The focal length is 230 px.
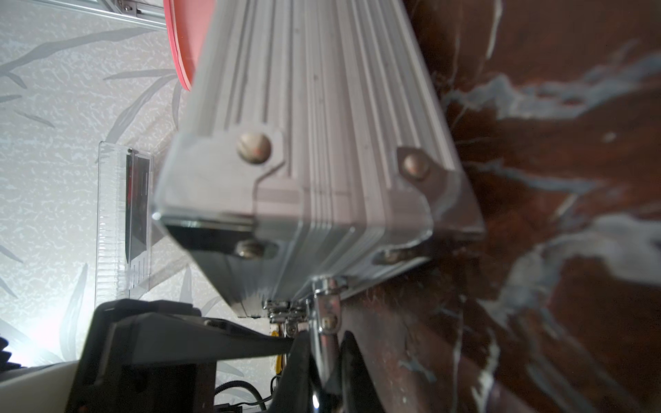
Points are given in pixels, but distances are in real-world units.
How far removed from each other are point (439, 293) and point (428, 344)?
0.063 ft

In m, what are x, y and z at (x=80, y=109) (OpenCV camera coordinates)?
(-0.581, -0.220, 0.554)

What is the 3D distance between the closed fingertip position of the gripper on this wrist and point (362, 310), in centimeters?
4.3

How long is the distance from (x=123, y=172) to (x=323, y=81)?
1.985 ft

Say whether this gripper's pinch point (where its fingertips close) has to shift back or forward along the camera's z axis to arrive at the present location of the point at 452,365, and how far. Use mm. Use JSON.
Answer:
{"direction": "back", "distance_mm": 23}

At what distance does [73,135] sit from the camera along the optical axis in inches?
21.84

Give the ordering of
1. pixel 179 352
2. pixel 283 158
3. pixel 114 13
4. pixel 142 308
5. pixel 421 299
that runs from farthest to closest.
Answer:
1. pixel 114 13
2. pixel 142 308
3. pixel 179 352
4. pixel 421 299
5. pixel 283 158

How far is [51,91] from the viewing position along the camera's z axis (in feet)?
1.759

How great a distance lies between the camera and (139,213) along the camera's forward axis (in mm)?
548

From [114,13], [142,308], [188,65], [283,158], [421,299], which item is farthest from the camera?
[114,13]

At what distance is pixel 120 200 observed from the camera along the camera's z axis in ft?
1.615

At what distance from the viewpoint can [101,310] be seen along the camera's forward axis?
116mm

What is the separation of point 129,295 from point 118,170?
10.24 inches

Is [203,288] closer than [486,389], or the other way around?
[486,389]

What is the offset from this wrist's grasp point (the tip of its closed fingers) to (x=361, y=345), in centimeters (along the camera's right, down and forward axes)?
(2.2, 2.3, 3.7)

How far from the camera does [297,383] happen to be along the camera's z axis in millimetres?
66

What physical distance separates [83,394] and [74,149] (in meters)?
0.703

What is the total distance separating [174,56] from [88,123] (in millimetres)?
404

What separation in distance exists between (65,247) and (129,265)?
0.206 m

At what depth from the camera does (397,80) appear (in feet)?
0.214

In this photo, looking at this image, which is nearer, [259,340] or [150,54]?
[259,340]

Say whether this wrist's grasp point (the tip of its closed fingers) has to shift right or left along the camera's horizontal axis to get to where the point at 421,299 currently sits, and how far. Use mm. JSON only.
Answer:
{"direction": "right", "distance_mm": 36}

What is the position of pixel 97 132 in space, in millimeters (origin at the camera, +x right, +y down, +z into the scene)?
(-551, -172, 567)

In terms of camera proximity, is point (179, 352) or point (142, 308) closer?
point (179, 352)

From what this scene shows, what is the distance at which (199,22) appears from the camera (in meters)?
0.339

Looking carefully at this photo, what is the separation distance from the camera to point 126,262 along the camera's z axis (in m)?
0.509

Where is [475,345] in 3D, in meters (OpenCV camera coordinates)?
(0.043, 0.036, 0.065)
